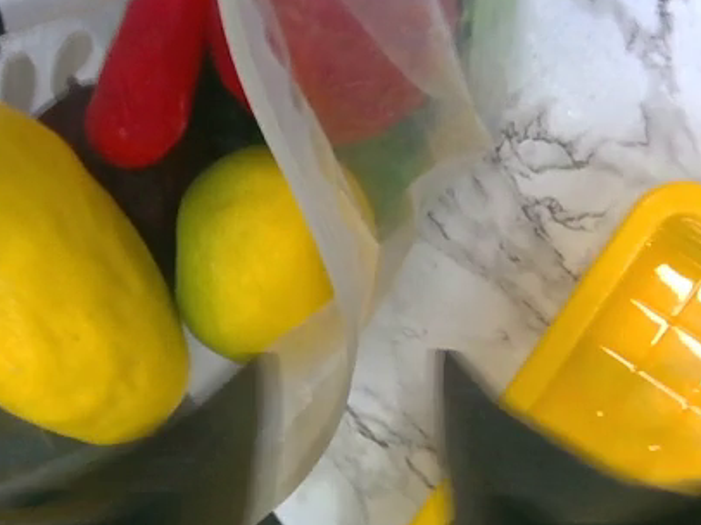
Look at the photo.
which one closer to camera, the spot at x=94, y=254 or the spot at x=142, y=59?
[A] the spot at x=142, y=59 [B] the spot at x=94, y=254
[B] the spot at x=94, y=254
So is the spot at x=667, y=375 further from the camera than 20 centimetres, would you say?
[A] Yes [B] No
[A] Yes
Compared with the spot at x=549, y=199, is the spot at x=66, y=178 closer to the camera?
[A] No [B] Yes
[B] Yes
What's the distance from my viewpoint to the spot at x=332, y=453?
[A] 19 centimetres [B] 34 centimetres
[B] 34 centimetres
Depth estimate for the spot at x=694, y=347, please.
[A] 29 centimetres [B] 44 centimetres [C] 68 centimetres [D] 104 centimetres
[A] 29 centimetres
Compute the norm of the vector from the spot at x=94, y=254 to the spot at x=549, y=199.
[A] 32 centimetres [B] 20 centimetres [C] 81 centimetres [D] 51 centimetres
[B] 20 centimetres
